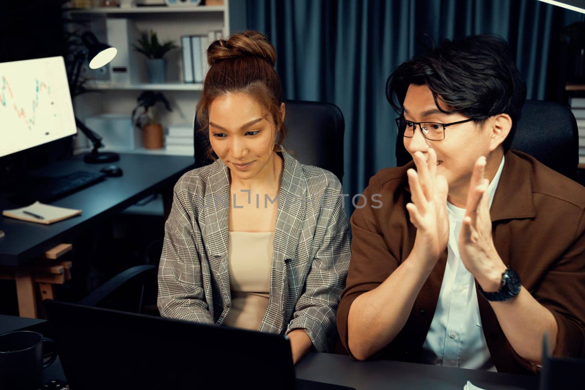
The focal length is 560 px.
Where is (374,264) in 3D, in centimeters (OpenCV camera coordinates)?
(18, 15, 120)

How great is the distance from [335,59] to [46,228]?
157 cm

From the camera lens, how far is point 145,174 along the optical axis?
2397 millimetres

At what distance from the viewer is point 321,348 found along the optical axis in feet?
4.13

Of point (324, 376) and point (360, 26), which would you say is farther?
point (360, 26)

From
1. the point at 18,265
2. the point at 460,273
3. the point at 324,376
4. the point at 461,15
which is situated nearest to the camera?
the point at 324,376

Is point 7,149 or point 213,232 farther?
point 7,149

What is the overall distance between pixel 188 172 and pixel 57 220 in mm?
594

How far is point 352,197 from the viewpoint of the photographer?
2785mm

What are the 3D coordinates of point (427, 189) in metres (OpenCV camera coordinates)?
(0.24, -0.01, 1.01)

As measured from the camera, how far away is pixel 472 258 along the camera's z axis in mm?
960

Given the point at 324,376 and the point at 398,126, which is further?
the point at 398,126

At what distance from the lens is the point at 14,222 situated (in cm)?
185

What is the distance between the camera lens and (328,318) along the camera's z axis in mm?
1298

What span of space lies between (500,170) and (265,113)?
1.82ft

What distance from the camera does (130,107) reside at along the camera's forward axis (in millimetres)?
3247

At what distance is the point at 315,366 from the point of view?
1027 millimetres

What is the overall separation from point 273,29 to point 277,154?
55.6 inches

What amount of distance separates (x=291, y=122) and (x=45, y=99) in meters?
1.18

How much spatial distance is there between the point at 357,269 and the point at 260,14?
6.22 ft

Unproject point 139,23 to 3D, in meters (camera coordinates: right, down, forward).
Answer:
(-0.84, -0.95, 3.09)

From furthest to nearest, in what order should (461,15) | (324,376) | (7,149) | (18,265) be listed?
(461,15)
(7,149)
(18,265)
(324,376)

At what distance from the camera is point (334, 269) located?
1.38 meters
